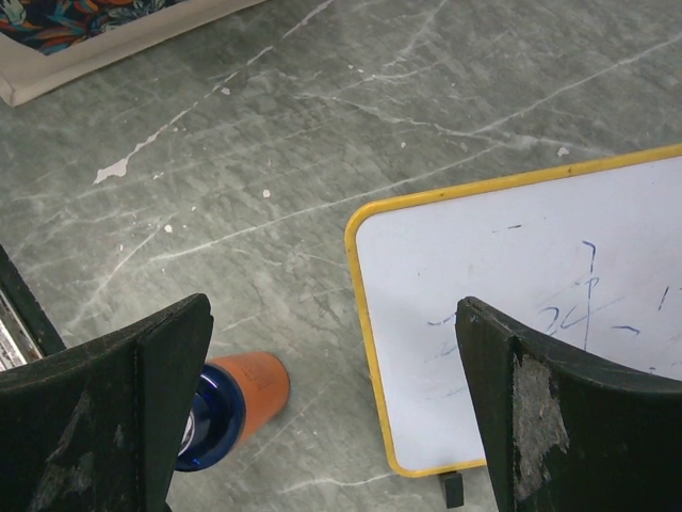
What's the range from the camera to the spot at <336, 404>? Give it in cm. Answer in JSON.
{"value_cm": 34.4}

Of the spot at <95, 40> and the spot at <260, 417>, which has the smaller depth? Answer in JSON.
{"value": "spot at <260, 417>"}

How far back from the lens is the spot at <237, 289>? Give it in cm. Answer in JSON.
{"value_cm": 36.6}

Camera distance of the spot at <231, 236>? Give it in cm. Answer in JSON.
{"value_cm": 37.5}

For this image, determine the depth of the spot at <456, 459>. Give it in cm. Answer in JSON.
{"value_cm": 30.2}

What's the depth of the spot at <92, 402> in this frame? Give it in cm. Answer in JSON.
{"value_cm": 7.7}

